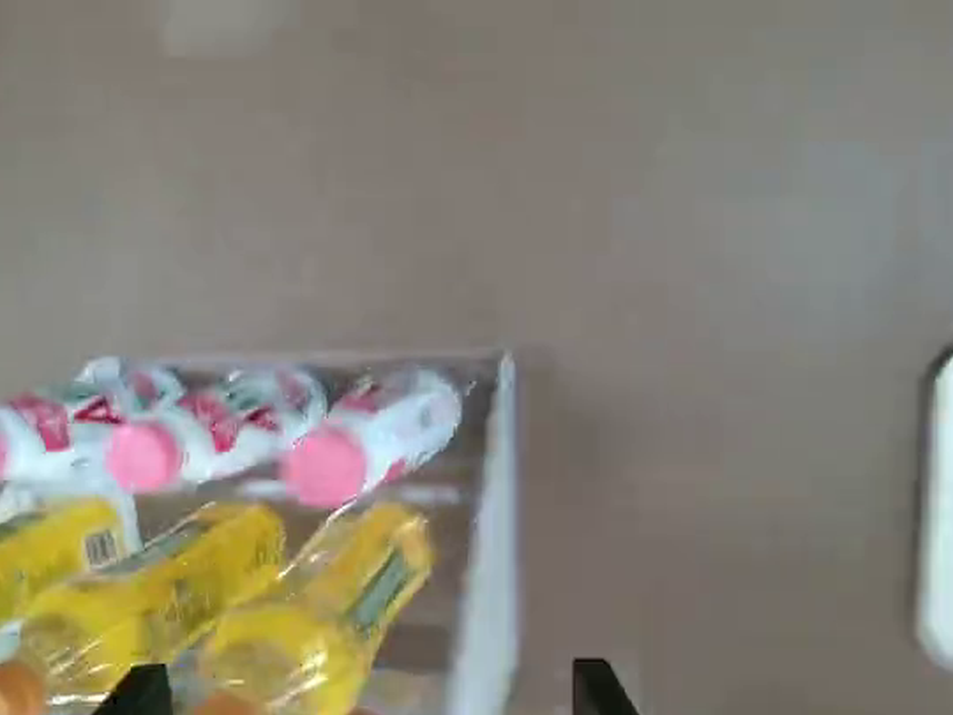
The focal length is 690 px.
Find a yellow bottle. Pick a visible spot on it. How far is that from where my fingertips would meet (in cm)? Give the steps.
Where the fingertips would meet: pixel (377, 666), depth ≈ 15.6 cm
Yellow bottle: pixel (285, 662), depth ≈ 27.2 cm
Ahead = object depth - fingertip depth = 27.2 - 15.6 = 11.6 cm
Right of the fingertips ≈ -4.3 cm
Down from the fingertips ≈ 4.0 cm
Straight-line distance = √(ahead² + right² + down²) = √(11.6² + (-4.3)² + 4.0²) = 13.0 cm
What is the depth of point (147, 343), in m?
0.58
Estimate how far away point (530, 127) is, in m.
0.47
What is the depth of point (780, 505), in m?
0.47
